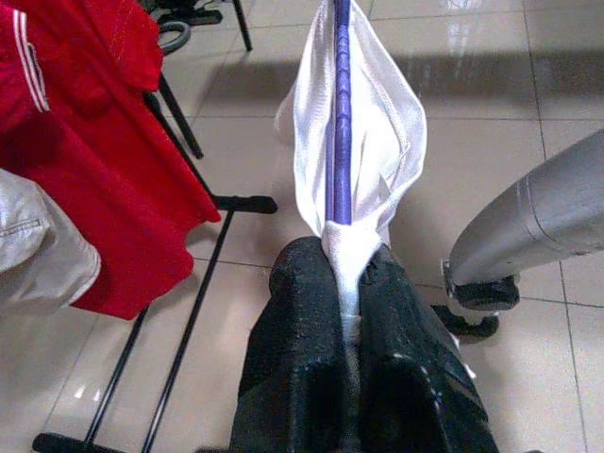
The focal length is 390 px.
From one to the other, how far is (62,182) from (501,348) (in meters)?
0.87

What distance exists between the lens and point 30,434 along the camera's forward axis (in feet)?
2.96

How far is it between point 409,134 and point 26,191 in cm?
48.8

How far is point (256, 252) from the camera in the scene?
1025 millimetres

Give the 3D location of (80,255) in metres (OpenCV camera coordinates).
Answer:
(-0.349, 0.041, 0.591)

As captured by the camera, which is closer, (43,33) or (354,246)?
(354,246)

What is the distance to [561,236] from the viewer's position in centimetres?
35.7

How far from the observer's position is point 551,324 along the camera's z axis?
0.81 m

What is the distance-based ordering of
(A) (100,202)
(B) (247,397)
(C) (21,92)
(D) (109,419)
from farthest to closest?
1. (D) (109,419)
2. (A) (100,202)
3. (C) (21,92)
4. (B) (247,397)

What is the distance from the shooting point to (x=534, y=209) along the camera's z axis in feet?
1.22

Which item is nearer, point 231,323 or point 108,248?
point 108,248

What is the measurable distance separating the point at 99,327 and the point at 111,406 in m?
0.21

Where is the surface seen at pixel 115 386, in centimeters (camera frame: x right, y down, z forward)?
(-45.1, 37.6, 90.6)

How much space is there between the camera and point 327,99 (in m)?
0.14

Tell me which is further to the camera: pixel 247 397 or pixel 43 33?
pixel 43 33

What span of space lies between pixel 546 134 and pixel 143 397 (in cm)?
126.9

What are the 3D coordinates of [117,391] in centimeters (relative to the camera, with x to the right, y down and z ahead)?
(-44.3, 38.4, 90.0)

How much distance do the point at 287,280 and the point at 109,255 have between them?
712 mm

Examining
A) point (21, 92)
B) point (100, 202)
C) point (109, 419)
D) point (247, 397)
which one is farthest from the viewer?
point (109, 419)

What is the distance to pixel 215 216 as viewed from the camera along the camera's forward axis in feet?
3.03

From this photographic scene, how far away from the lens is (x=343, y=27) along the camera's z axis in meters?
0.15

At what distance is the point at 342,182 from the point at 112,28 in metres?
0.60

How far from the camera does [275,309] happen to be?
0.231 feet
